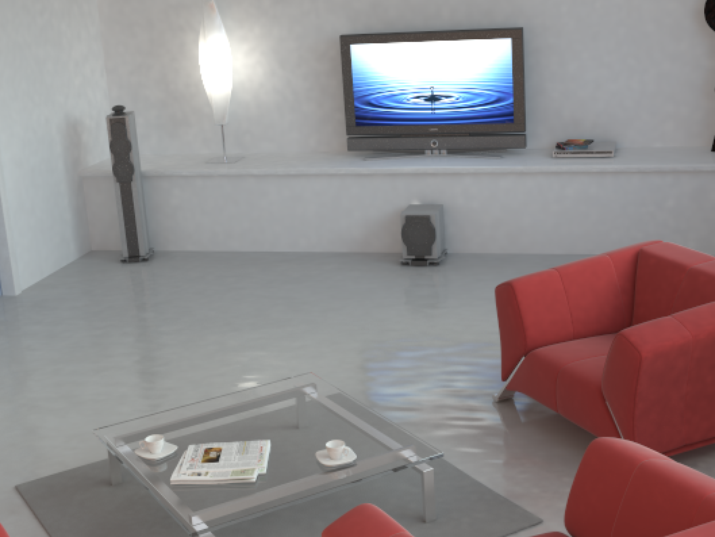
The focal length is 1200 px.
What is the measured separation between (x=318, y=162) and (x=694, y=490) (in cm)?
581

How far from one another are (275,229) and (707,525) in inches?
240

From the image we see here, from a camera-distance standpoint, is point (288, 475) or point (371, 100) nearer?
point (288, 475)

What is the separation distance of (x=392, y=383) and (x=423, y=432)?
66cm

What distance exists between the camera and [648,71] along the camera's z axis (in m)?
8.61

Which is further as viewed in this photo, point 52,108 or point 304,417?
point 52,108

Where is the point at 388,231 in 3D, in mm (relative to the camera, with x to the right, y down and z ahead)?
(230, -270, 8852)

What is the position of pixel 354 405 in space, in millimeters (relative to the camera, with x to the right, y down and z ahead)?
(-12, 613, 5387)

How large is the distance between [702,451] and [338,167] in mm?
4136

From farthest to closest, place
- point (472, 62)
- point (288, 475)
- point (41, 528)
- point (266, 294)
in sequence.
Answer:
1. point (472, 62)
2. point (266, 294)
3. point (41, 528)
4. point (288, 475)

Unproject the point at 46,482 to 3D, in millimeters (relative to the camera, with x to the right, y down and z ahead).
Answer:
(-1419, 975, 5490)

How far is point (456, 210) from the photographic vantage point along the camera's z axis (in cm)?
866

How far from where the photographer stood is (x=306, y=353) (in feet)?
22.7

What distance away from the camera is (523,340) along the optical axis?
18.6ft

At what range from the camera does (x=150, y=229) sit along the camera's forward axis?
9365 millimetres

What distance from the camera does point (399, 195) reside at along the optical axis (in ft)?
28.7

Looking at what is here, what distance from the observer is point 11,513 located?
5240mm

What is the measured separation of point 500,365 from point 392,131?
2.96 meters

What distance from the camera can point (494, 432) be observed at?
5711 millimetres

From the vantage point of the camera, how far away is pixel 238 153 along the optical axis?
9.60 metres

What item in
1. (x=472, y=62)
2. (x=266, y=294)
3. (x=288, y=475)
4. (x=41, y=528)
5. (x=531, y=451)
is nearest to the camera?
(x=288, y=475)

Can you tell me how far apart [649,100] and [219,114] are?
3.22m

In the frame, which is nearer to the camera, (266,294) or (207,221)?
(266,294)
